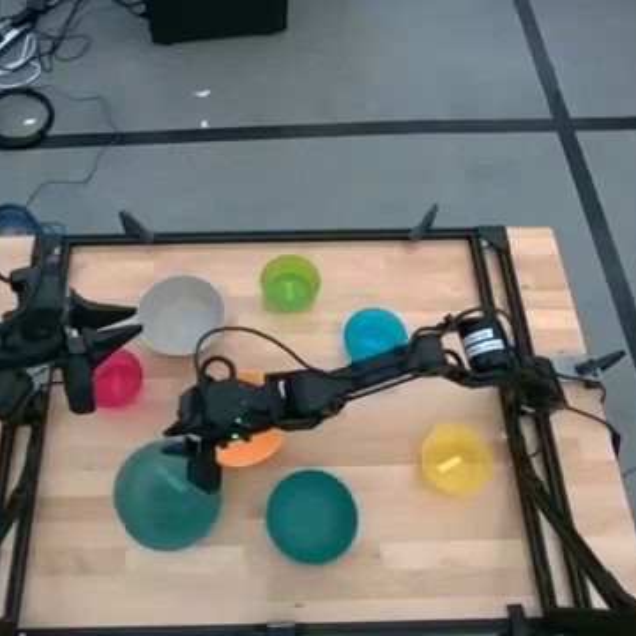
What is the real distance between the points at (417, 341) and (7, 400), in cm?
64.3
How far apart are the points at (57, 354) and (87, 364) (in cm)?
5.6
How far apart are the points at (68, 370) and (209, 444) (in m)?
0.319
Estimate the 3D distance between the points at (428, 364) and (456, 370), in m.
0.039
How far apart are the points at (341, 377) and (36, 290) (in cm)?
40.2
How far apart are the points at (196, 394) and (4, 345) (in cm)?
29.7
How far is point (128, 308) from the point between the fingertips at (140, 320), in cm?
2.1
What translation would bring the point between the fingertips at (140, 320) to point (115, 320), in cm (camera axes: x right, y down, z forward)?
-3.1, 0.0, 0.5
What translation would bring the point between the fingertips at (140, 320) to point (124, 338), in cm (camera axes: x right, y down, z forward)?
-1.3, 2.0, -2.4
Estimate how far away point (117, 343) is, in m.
0.644
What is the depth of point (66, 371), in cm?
57.6
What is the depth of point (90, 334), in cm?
61.3
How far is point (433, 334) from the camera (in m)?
0.715
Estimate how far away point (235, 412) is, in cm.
73.7
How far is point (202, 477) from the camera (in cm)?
79.0
